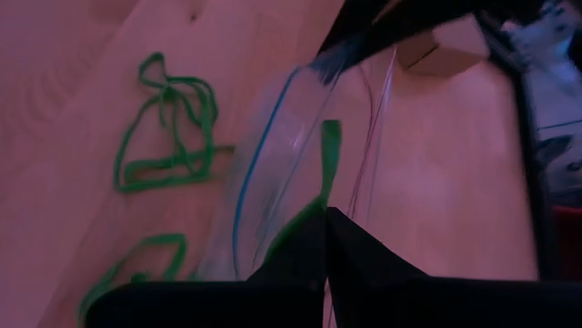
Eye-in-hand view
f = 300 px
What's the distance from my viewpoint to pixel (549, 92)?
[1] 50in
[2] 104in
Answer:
2
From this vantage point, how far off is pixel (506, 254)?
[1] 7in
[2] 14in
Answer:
2
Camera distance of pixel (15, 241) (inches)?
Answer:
6in.
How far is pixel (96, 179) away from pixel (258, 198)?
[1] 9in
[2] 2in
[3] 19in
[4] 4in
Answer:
4
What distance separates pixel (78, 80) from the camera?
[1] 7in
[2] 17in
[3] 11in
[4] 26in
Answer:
1
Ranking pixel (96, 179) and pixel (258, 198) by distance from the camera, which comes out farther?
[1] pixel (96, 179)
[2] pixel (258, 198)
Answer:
2
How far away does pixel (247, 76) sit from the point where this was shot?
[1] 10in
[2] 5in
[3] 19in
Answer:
1
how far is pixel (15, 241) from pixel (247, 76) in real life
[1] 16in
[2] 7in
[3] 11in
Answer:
2
